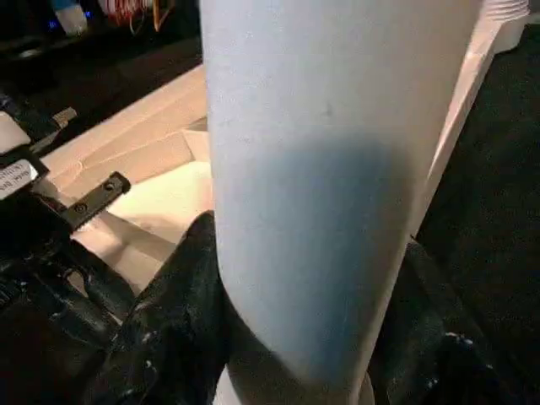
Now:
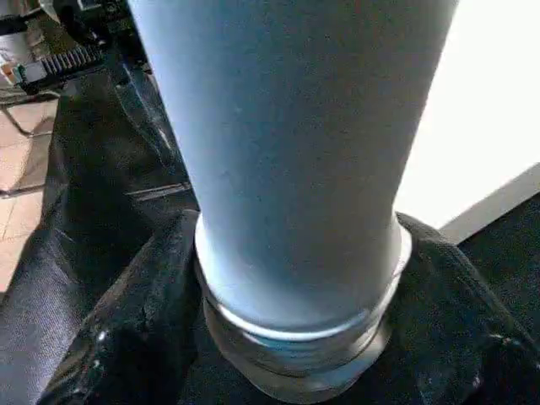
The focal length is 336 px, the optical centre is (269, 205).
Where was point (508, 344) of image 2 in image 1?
on the gripper
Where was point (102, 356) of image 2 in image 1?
on the gripper
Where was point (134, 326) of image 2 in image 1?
on the gripper
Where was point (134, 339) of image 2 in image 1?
on the gripper
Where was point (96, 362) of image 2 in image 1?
on the gripper
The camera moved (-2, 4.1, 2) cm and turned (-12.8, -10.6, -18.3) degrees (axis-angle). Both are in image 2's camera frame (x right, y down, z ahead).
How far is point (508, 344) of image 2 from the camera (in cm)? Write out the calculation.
In image 1: it moves with the camera, so can't triangulate
Estimated depth ≈ 5.8 cm
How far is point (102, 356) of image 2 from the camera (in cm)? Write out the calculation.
In image 1: it moves with the camera, so can't triangulate
Estimated depth ≈ 5.6 cm
